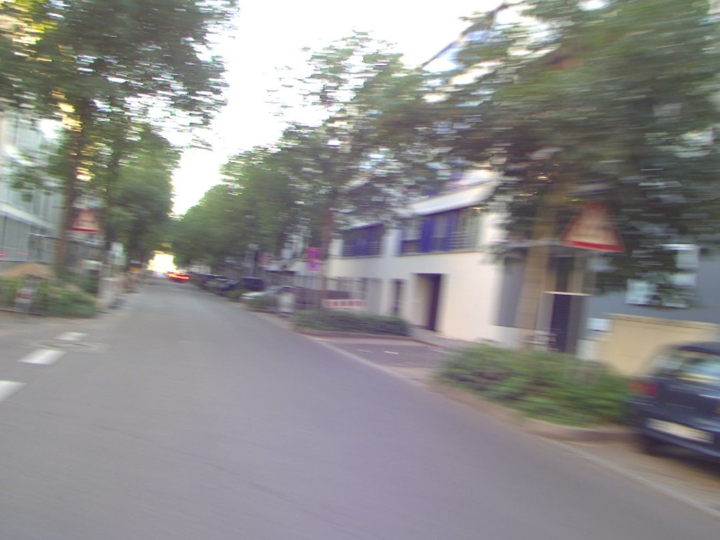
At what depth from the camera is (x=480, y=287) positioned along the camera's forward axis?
67.2 ft

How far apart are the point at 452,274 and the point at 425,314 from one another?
14.0ft

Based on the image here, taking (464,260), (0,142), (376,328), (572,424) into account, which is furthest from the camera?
(0,142)

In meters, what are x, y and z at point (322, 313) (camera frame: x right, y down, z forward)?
(-1.40, 1.60, 20.09)

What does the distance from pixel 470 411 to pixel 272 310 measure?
72.5 ft

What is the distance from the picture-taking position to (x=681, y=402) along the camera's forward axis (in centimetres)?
587

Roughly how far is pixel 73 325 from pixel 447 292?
14.5 meters

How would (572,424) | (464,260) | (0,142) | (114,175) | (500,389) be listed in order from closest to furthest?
(572,424), (500,389), (464,260), (114,175), (0,142)

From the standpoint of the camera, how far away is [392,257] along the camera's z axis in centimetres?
2855

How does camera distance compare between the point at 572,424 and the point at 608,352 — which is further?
the point at 608,352

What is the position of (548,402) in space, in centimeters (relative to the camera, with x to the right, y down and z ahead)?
(288, 193, 793)

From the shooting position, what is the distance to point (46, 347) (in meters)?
9.51

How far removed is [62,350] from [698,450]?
968 centimetres

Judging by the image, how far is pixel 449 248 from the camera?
23286 mm

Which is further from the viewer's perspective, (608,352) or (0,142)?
(0,142)

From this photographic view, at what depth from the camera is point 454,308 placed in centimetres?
2203

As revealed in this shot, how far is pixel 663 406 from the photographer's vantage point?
6112mm

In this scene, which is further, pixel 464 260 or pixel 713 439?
pixel 464 260

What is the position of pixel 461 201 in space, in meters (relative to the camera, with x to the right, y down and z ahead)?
(4.34, -2.78, 22.67)

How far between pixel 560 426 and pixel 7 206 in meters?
33.9

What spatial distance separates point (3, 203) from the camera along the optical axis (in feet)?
101

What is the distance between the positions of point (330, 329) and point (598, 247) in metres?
12.9

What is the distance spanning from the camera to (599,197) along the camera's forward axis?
7300 millimetres
